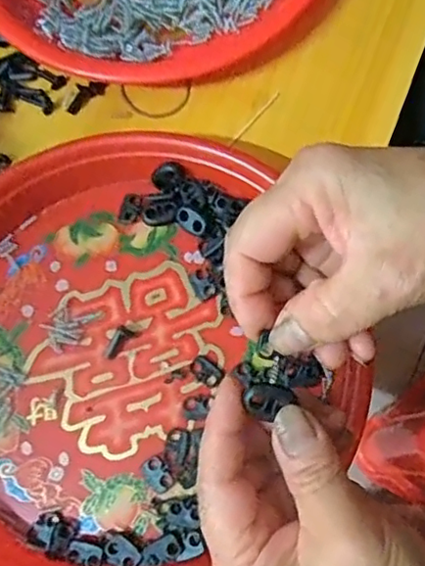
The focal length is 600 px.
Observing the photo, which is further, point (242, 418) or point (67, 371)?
point (67, 371)

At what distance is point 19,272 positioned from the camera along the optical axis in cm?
35.4

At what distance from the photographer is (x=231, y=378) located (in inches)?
9.21

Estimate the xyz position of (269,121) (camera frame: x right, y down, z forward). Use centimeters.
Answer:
(3.5, -9.7, 36.4)

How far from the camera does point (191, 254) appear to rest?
34.1 centimetres

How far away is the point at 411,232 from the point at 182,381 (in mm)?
165

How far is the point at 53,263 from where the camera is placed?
1.154ft

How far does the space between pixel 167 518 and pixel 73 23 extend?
0.29 m

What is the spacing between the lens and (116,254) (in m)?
0.35

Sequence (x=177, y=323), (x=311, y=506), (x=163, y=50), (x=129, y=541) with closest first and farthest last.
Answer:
(x=311, y=506)
(x=129, y=541)
(x=177, y=323)
(x=163, y=50)

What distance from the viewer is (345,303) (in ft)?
0.67

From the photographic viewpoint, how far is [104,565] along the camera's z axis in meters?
0.30

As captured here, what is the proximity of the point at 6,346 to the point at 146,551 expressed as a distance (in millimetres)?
131

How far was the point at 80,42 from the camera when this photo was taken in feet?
1.24

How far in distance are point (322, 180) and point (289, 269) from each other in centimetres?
5.0

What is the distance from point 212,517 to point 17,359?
16.5cm

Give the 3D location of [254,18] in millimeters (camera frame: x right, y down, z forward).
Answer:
(27, -164, 376)

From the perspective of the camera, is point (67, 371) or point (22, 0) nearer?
point (67, 371)

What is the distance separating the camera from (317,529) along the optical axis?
208 mm

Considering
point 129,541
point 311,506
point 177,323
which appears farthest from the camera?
point 177,323

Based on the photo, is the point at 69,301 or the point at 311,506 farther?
the point at 69,301

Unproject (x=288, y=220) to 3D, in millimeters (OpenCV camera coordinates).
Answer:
(27, -22, 213)

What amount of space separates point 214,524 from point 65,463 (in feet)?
0.42
